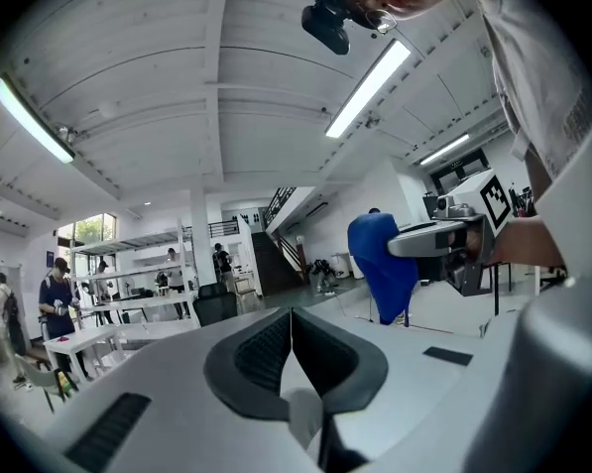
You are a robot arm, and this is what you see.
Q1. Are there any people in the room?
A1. Yes, several people

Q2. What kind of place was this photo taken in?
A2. A large indoor workshop or lab

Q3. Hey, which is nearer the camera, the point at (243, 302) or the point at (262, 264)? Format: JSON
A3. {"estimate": "point at (243, 302)"}

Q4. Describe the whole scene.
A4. A wide-angle view shows a gripper with dark, textured fingers in the foreground of a large white room with long ceiling lights. On the right, another gripper-like device with a black-and-white marker is next to a bright blue piece of fabric. In the background there are people, shelves, tables, chairs and a staircase.

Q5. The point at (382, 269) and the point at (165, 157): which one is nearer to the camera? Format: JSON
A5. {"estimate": "point at (382, 269)"}

